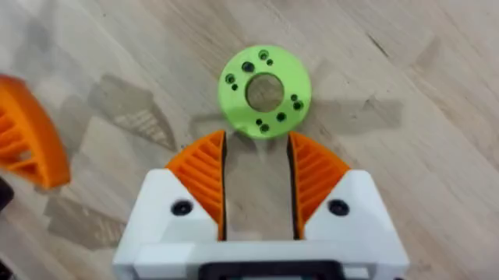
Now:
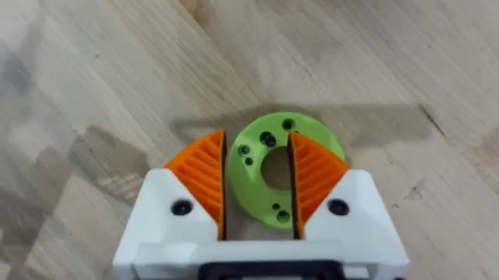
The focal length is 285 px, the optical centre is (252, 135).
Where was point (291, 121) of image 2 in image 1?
[266, 52]
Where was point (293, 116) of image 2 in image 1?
[267, 47]
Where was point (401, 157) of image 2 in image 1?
[355, 77]
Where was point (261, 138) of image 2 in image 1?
[243, 67]
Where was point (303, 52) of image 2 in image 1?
out of view
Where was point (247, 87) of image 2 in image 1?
[229, 31]
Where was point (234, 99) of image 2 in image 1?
[219, 41]
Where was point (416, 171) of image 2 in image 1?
[368, 87]
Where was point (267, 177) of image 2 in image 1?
[251, 102]
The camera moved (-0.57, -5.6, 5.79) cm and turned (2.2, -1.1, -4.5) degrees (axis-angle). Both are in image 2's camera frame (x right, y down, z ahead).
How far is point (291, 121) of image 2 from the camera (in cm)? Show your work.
Match in image 1: (266, 52)
Lens distortion: small
With the camera's turn undone = (266, 52) rotated by (-2.2, 1.1, 4.5) degrees = (277, 65)
Parallax in y = 65 − 121 = -56 px
Pixels from centre = 65 − 135 = -70 px
Depth = (focal length × move down − pixels from centre × move ahead) / parallax = (285 × (-5.6) − (-70) × 5.79) / (-56) = (-1596 − (-405.3)) / (-56) = -1190.7 / (-56) = 21.3 cm
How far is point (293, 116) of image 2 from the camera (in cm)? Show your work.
Match in image 1: (267, 47)
Lens distortion: small
With the camera's turn undone = (267, 47) rotated by (-2.2, 1.1, 4.5) degrees = (279, 60)
Parallax in y = 60 − 116 = -56 px
Pixels from centre = 60 − 135 = -75 px
Depth = (focal length × move down − pixels from centre × move ahead) / parallax = (285 × (-5.6) − (-75) × 5.79) / (-56) = (-1596 − (-434.25)) / (-56) = -1161.75 / (-56) = 20.7 cm
